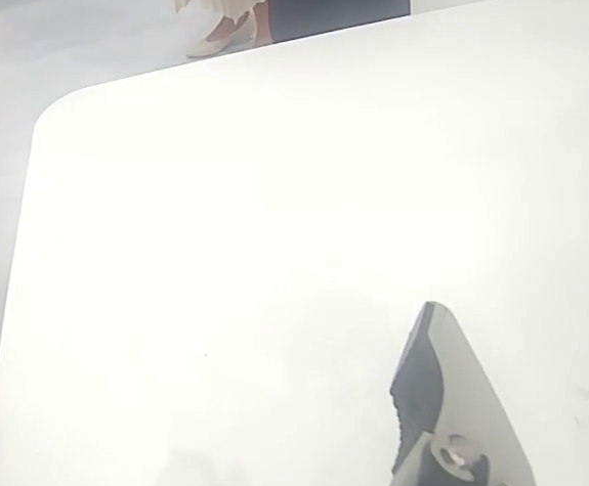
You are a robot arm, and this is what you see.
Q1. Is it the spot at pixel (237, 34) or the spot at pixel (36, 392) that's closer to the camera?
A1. The spot at pixel (36, 392)

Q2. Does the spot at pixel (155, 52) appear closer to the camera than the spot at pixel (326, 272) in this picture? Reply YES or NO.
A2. NO

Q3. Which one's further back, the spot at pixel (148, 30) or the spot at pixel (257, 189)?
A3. The spot at pixel (148, 30)

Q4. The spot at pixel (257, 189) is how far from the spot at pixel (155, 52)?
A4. ~162.9 cm

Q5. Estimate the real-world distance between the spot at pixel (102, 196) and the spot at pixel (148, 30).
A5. ~177.5 cm

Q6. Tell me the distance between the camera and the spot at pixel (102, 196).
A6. ~35.3 cm

